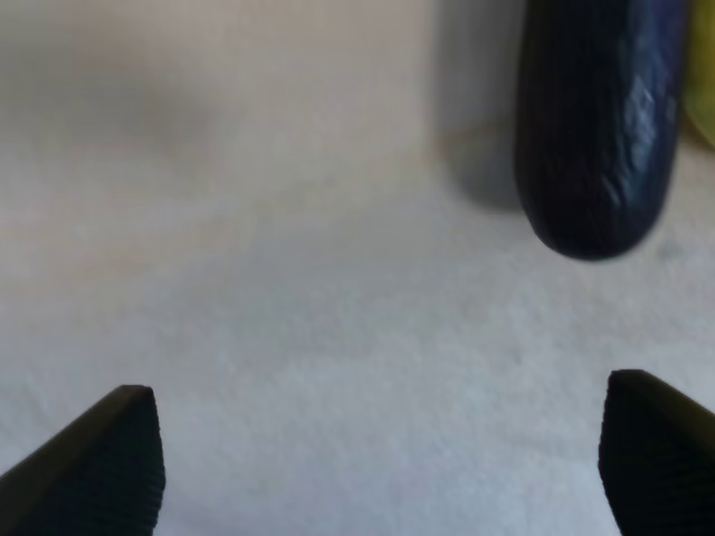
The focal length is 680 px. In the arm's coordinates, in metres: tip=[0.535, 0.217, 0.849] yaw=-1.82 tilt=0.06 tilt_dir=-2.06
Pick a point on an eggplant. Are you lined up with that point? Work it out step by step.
Eggplant: at (601, 72)
Spot straight below the gripper: (346, 213)
Error right in the image ~ 0.062 m
Error up in the image ~ 0.048 m
Image right, in the arm's axes = (cos(yaw), sin(yaw)) = (cos(-1.82), sin(-1.82)) = (-0.247, -0.969)
Image up, in the arm's axes = (-sin(yaw), cos(yaw)) = (0.969, -0.247)
Move = error right * image right + error up * image up = 0.062 * (-0.247, -0.969) + 0.048 * (0.969, -0.247) = (0.031, -0.072) m
New position = tip + move = (0.535, 0.217) + (0.031, -0.072) = (0.566, 0.145) m
Distance to move = sqrt(0.031**2 + (-0.072)**2) = 0.078 m
Lined up (within 0.02 m)? 0.078 >= 0.02, so no
